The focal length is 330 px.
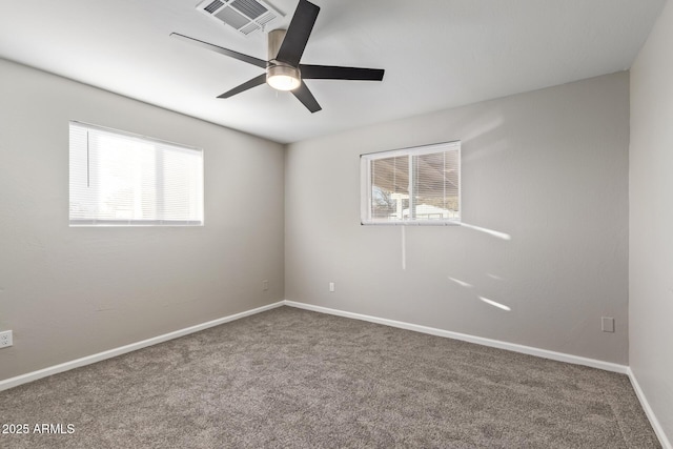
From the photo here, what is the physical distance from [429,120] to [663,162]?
207 centimetres

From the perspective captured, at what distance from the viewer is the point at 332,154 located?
4.33 metres

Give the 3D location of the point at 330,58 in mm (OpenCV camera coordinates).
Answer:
(-43, -1227, 2422)

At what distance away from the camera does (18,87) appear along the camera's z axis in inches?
96.7

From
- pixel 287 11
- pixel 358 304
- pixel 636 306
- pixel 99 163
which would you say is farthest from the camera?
pixel 358 304

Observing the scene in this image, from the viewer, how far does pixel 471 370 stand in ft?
8.69

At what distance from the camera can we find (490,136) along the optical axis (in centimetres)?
318

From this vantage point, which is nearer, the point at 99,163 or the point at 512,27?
the point at 512,27

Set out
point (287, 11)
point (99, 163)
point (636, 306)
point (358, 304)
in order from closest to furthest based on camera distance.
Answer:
point (287, 11)
point (636, 306)
point (99, 163)
point (358, 304)

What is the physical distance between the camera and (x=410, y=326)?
368 centimetres

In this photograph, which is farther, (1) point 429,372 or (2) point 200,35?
(1) point 429,372

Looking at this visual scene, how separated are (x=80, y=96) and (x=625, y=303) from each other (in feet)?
15.6

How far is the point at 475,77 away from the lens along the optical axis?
2.71 metres

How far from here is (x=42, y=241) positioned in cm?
258

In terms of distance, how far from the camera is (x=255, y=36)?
2.12 m

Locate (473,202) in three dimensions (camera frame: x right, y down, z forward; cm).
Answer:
(137, -22, 328)

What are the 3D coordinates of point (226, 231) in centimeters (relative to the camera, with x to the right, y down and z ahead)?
(-135, 9, 402)

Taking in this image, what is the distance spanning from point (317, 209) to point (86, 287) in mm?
2620

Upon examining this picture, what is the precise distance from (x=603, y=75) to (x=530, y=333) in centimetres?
226

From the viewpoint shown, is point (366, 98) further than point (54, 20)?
Yes

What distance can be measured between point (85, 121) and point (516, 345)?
14.2 ft

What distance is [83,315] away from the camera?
2.79 metres

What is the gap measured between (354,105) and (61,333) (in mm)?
3267
